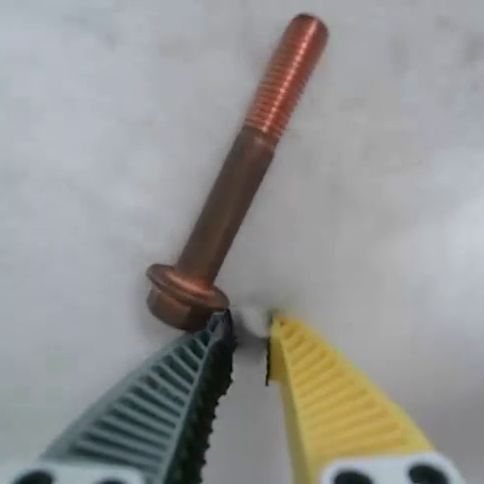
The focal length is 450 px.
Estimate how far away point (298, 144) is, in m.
0.121
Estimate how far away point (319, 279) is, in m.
0.128
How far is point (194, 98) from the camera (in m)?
0.118
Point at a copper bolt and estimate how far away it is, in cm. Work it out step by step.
Location: (237, 182)
Opposite edges: (167, 323), (320, 56)
Span in pixels = sqrt((320 - 167)^2 + (323 - 56)^2) = 308 px
Real span ≈ 7.8 cm
Depth = focal length * real span / span in pixels = 450 * 7.8 / 308 = 11.4 cm
